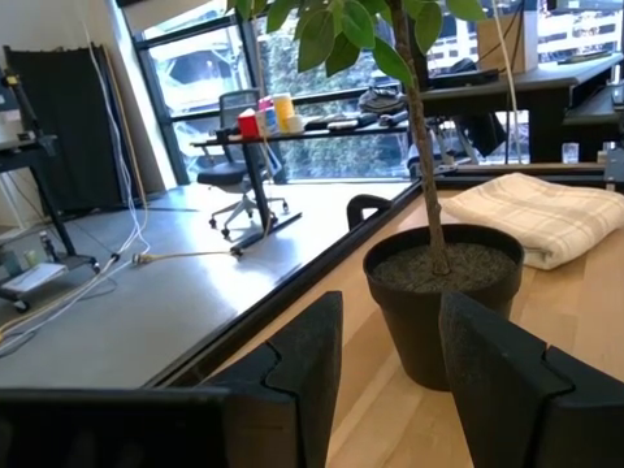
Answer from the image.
Tell me whether the black pot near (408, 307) is left or right of the end effector.
right
Project the fingertip-to-leafy potted plant vector onto the approach axis: how long is it? A rough figure will do.
about 21cm
Would the gripper still be short of the black pot after advancing 30cm in the direction it points? (yes/no)
no
